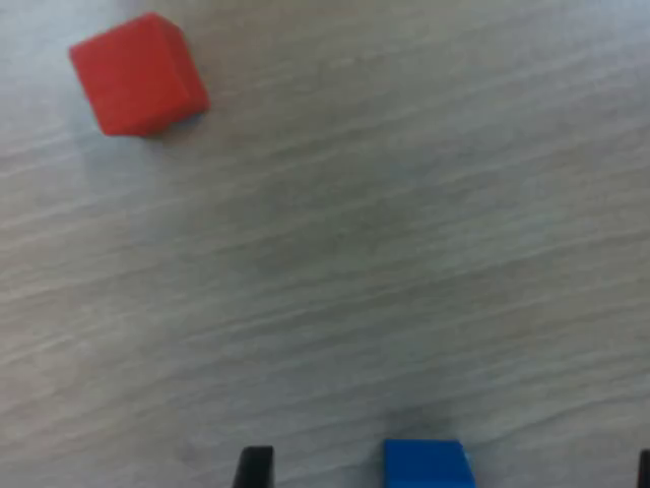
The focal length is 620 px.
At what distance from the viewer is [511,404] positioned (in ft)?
0.67

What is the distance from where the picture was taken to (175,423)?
0.21 meters

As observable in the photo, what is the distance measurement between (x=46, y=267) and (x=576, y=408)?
0.18 meters

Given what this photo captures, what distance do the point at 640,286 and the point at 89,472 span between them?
19.0 centimetres

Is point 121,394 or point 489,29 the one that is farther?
point 121,394

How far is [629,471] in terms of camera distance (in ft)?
0.68

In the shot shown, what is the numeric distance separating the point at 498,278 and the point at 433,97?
60 millimetres

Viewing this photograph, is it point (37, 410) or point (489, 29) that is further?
point (37, 410)

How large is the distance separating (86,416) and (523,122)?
6.68 inches

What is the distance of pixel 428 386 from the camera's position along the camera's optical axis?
20.4cm

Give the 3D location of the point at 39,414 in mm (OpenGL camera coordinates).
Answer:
(-95, -56, -210)

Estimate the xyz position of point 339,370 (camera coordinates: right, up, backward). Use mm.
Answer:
(5, -41, -204)

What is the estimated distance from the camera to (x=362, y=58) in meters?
0.19

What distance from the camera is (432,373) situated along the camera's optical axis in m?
0.20

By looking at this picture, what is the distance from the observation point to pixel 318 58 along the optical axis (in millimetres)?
188

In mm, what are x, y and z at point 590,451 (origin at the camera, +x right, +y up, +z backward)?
(88, -68, -206)

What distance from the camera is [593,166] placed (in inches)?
7.52

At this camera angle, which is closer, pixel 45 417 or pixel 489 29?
pixel 489 29

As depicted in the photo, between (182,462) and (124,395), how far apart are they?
0.03 m

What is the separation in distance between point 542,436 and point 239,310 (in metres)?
0.11

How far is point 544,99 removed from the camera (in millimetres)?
188
